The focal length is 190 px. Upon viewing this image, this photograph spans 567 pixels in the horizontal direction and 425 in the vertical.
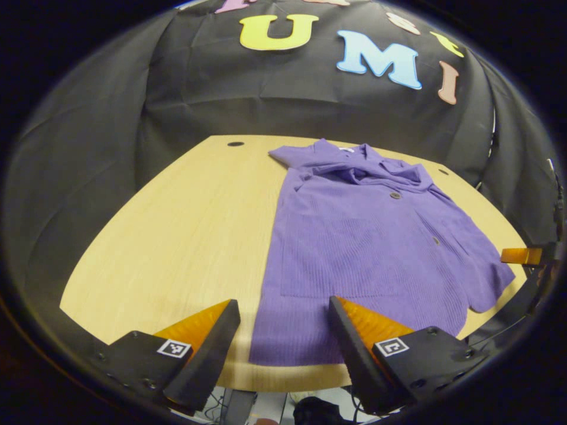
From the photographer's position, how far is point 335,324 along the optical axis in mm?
121

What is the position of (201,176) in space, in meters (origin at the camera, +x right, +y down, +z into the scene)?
(-0.187, -0.095, 0.398)

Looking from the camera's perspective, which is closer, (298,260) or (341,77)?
(298,260)

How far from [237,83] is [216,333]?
844 mm

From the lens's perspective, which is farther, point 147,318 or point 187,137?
point 187,137

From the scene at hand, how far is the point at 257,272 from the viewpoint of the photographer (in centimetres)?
20.3

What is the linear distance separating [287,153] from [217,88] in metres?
0.520

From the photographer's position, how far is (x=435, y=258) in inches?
8.09

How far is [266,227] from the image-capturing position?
0.268 metres

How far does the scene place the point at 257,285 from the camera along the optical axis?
18.8 cm

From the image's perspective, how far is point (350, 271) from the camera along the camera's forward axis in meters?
0.200

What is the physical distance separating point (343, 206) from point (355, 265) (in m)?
0.132

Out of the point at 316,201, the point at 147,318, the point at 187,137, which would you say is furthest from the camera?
the point at 187,137

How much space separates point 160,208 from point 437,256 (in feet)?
1.554

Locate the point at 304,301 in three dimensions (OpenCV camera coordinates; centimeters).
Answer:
(2.0, 10.0, 16.8)

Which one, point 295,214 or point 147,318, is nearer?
point 147,318

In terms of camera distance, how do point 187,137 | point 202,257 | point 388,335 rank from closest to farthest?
point 388,335, point 202,257, point 187,137

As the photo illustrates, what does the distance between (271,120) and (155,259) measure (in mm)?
708

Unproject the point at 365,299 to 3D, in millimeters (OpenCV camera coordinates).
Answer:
(87, 104, 167)

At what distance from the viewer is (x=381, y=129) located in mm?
662

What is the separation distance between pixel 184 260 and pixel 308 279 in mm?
152

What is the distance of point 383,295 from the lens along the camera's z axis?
16.8cm

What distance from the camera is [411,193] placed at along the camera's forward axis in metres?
0.367
